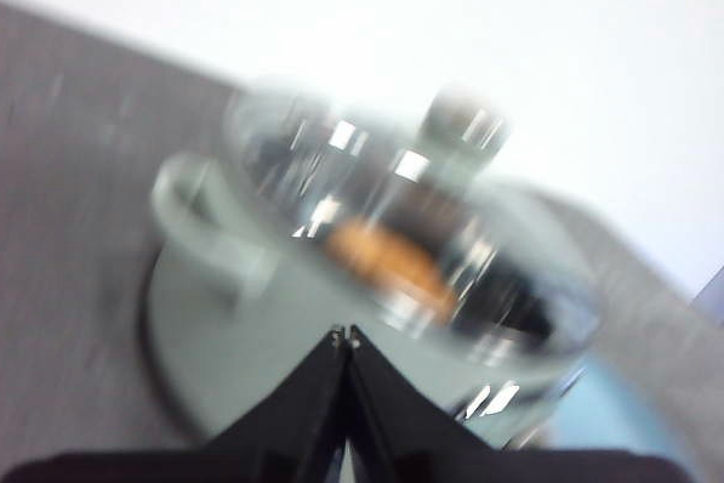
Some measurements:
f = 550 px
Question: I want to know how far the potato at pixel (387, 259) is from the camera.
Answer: 0.367 m.

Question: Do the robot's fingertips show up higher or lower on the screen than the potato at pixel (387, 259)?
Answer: Lower.

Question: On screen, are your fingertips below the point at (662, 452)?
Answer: No.

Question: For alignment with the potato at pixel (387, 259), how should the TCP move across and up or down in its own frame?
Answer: 0.028 m to the right / 0.073 m down.

